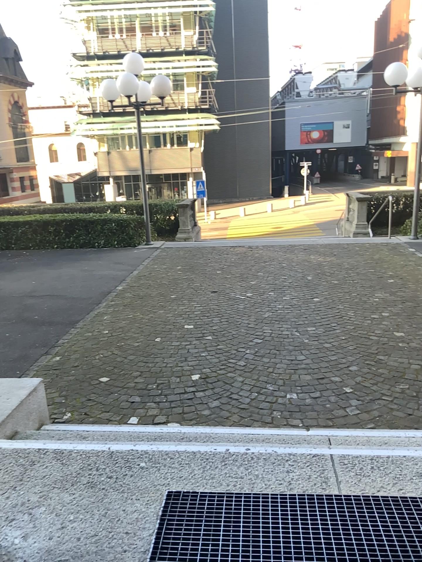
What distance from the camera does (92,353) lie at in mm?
4824

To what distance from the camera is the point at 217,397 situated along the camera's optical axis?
3842 millimetres

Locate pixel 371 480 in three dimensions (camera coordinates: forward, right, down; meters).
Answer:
(2.17, 0.75, 0.96)

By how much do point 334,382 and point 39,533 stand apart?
2740 mm

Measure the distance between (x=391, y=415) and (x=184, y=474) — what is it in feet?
6.04

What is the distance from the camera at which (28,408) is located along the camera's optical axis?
3.14 meters

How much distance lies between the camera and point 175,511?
202cm

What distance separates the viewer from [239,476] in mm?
2250

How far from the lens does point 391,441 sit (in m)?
2.51

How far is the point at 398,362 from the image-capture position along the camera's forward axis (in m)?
4.32

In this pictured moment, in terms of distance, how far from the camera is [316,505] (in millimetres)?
2021

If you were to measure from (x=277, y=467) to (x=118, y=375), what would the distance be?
2.32 meters

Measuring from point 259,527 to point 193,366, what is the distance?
8.40ft

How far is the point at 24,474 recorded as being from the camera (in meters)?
2.34

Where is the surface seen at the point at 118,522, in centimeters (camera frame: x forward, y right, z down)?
(199, -39, 106)

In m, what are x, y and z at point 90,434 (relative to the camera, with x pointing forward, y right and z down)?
(2.71, -0.70, 0.93)
